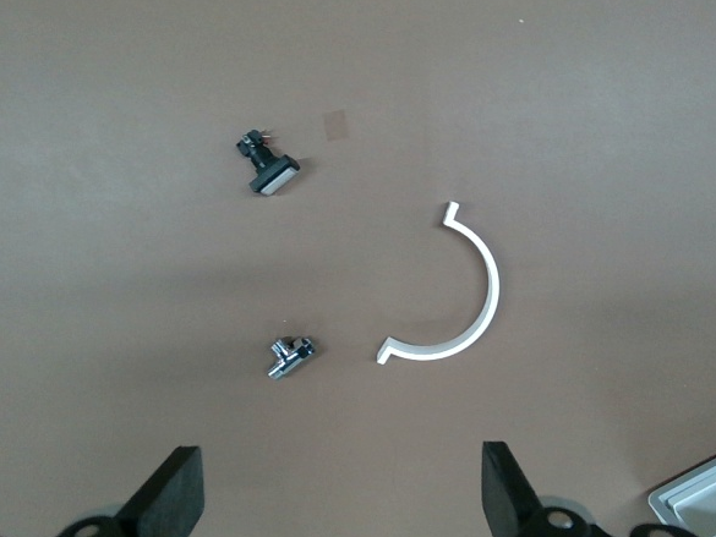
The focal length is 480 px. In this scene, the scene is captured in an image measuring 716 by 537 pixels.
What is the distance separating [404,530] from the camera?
0.578 m

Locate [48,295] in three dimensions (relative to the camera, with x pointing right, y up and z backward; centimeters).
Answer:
(-36.4, -3.2, -56.6)

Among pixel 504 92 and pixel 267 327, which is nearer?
pixel 504 92

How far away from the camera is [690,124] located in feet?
1.563

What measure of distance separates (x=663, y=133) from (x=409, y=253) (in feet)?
0.959

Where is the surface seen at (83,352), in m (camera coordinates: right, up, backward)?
(-0.327, -0.101, -0.574)

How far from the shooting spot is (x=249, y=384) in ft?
1.845

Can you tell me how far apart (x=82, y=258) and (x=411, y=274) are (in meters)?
0.379

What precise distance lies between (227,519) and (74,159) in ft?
1.527

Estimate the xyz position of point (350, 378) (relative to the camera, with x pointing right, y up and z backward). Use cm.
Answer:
(-0.8, -12.8, -55.1)

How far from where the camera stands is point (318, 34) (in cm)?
49.4

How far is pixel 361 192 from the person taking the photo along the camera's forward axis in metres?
0.516

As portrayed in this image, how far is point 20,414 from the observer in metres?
0.593

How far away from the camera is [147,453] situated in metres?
0.587

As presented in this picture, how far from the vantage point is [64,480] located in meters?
0.602

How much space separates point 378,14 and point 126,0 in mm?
264

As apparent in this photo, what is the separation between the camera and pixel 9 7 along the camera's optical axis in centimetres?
51.6

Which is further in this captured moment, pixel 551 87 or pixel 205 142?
pixel 205 142

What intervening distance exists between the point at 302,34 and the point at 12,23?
1.017ft

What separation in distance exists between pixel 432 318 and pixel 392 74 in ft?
0.873
